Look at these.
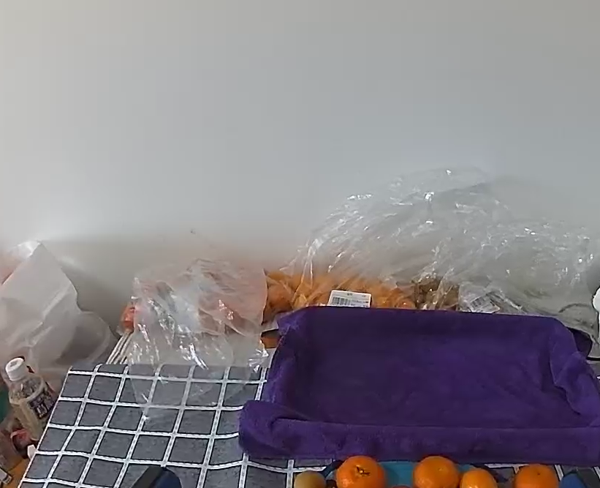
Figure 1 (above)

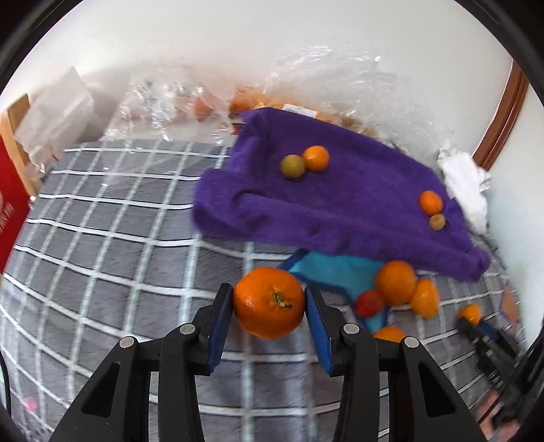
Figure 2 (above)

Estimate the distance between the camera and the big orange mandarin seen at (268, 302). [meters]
0.099 m

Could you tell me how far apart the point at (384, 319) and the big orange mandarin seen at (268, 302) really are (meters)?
0.120 m

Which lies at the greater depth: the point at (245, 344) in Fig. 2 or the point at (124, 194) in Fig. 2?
The point at (124, 194) in Fig. 2

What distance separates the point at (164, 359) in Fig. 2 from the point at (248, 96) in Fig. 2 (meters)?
0.381 m

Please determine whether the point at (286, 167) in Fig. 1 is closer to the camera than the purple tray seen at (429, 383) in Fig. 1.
No

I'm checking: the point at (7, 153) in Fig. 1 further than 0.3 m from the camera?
Yes

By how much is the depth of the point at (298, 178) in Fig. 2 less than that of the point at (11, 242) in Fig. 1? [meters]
0.505 m

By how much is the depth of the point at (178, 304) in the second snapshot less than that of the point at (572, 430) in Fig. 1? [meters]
0.201 m

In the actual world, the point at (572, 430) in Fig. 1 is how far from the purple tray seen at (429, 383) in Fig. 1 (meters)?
0.169 m

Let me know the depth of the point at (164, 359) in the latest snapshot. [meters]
0.055 m

